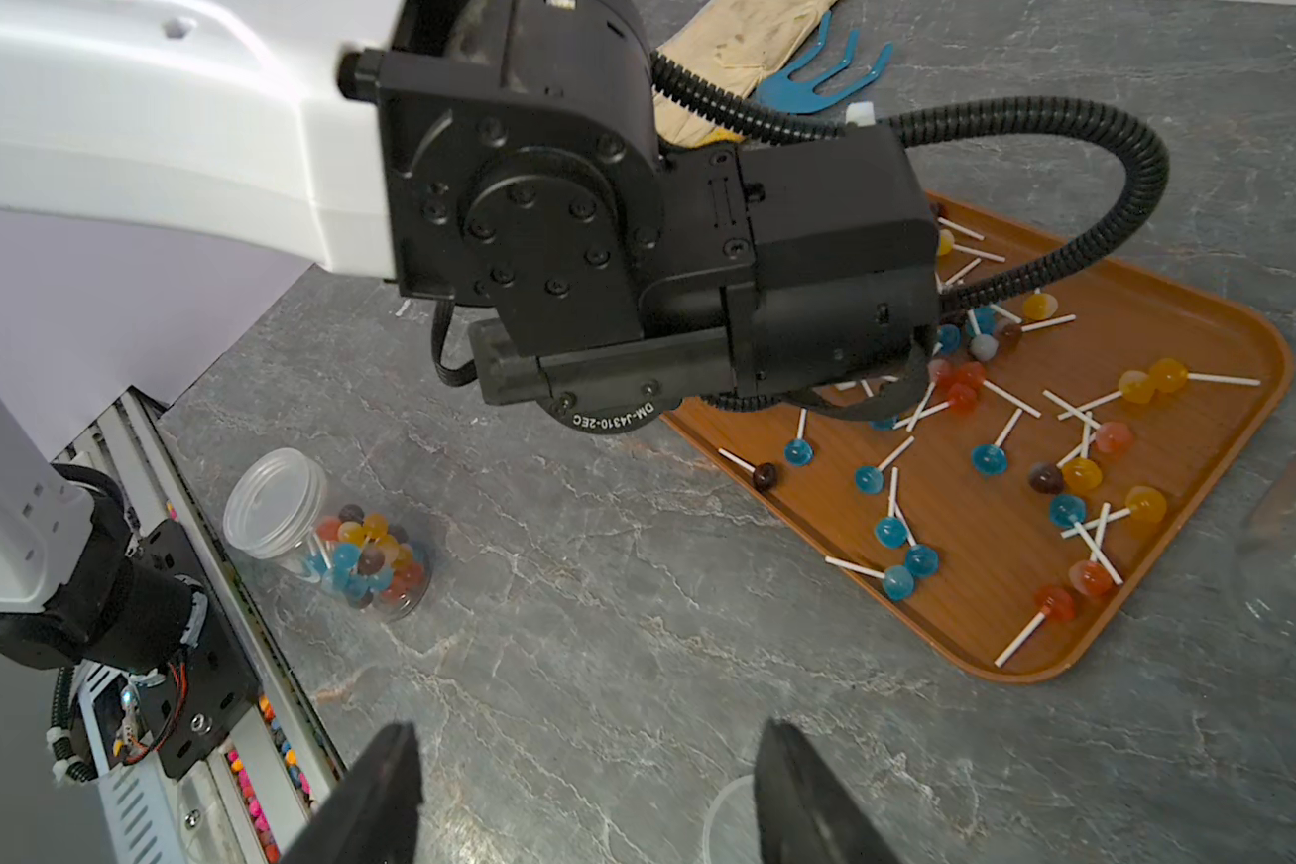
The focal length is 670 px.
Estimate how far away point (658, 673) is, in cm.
34.9
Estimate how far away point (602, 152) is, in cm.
13.4
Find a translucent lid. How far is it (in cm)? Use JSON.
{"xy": [275, 497], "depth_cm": 35.2}
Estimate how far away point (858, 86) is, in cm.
52.1
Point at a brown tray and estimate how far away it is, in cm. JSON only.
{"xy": [983, 518], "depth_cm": 32.7}
